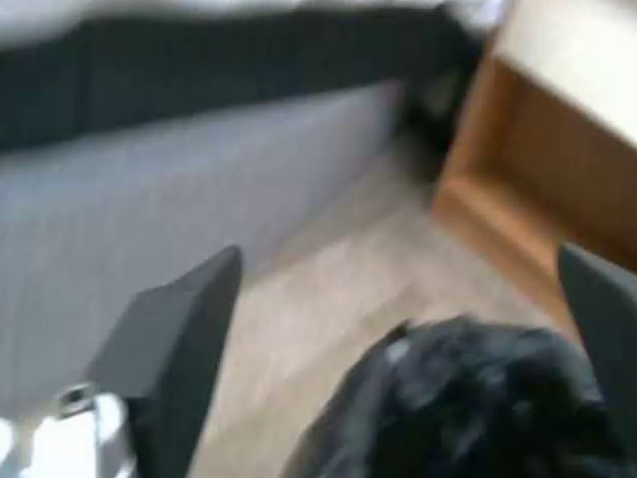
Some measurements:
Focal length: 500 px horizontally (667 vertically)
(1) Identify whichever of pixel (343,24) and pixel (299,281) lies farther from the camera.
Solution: pixel (299,281)
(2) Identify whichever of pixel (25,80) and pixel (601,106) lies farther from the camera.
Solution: pixel (601,106)
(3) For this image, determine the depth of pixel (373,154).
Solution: approx. 101.2 cm
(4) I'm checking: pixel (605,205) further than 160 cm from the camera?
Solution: no
